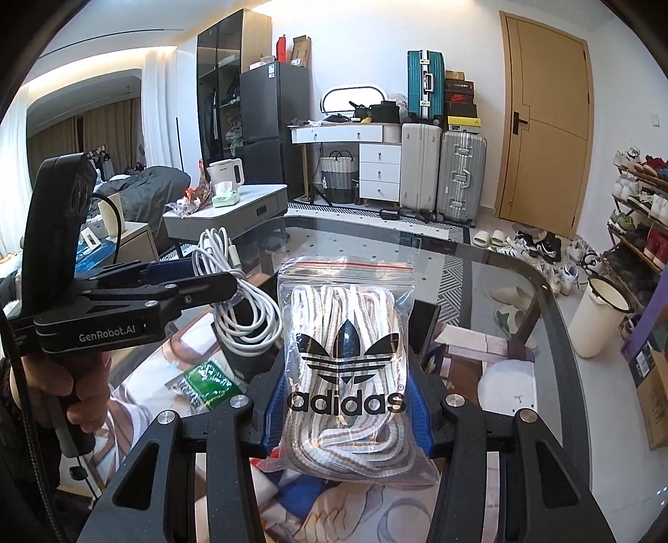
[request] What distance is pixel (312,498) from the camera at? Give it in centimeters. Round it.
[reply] Somewhere near 15 cm.
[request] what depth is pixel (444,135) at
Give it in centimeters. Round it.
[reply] Pixel (444,135) sits about 154 cm away.
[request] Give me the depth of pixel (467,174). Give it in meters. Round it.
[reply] That's 1.59 m.
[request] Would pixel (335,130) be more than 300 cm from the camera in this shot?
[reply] no
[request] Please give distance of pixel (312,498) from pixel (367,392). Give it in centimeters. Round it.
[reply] I get 14 cm.
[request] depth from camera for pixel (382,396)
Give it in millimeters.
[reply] The depth is 92 mm.
